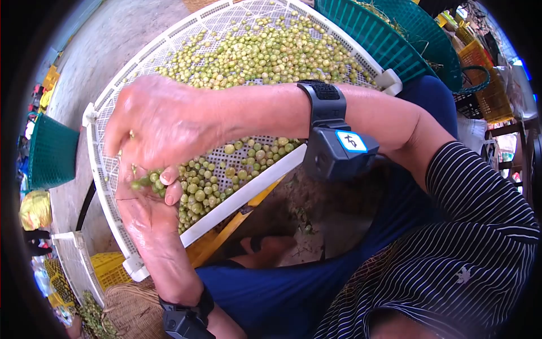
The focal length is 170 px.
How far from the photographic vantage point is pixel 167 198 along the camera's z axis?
0.171m

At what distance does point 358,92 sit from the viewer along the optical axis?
0.141 metres

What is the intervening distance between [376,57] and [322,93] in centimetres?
38.4

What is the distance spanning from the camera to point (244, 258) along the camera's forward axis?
0.373m

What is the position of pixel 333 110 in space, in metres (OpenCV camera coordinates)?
(0.043, -0.056, 0.130)

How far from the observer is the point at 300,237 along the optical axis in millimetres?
641

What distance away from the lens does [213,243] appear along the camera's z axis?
0.330m

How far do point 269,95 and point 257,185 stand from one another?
19.1 centimetres

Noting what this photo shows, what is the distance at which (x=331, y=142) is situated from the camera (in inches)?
4.15

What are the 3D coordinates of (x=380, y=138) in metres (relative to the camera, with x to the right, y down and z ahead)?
(0.103, -0.043, 0.157)

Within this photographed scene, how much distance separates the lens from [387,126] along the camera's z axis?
0.490 ft

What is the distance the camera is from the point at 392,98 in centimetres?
14.3

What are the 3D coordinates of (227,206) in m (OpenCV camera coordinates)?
(-0.093, 0.046, 0.287)

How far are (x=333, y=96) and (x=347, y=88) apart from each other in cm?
3.5

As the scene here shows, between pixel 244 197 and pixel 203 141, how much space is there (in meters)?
0.184

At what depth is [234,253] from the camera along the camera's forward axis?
61.1cm
